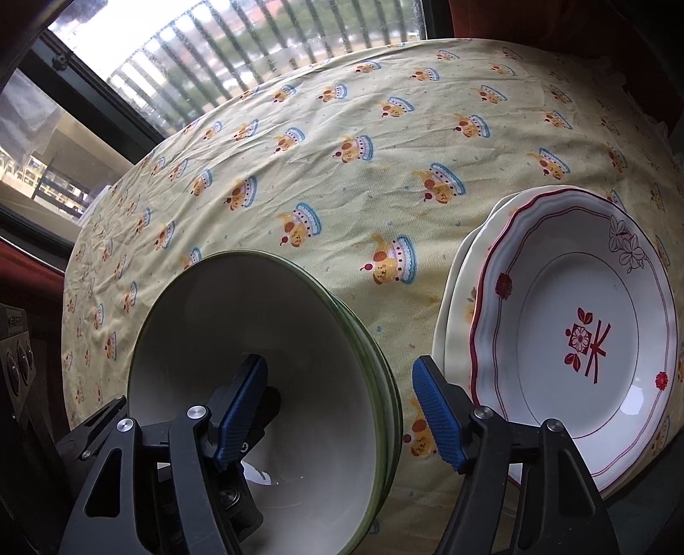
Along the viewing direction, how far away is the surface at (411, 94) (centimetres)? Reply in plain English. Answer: The estimated depth of the surface at (411, 94) from the camera is 21.9 cm.
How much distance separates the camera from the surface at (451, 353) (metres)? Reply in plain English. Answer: The range from the camera to the surface at (451, 353) is 0.114 m.
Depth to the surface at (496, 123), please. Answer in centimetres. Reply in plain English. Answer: The surface at (496, 123) sits 18.3 cm from the camera.
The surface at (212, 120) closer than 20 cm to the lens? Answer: no
